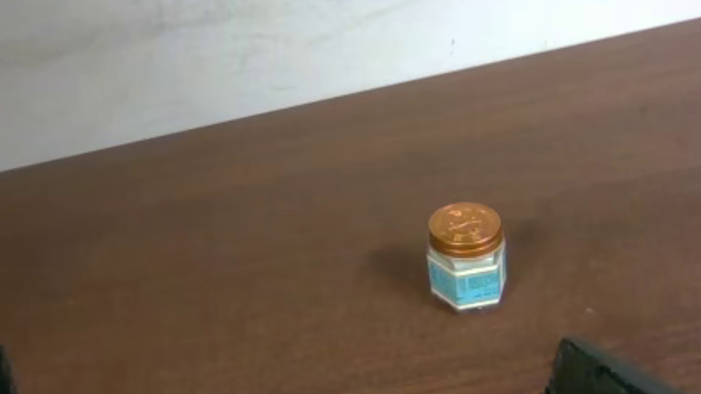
Question: Which way to the small jar from the tool tip, left or right? Tell me briefly.
Answer: Confirmed: right.

Question: What is the forward (approach-axis) distance from the jaw tips to the small jar (centimeters)? Round it. Tell me briefly.
Answer: Close to 18cm.

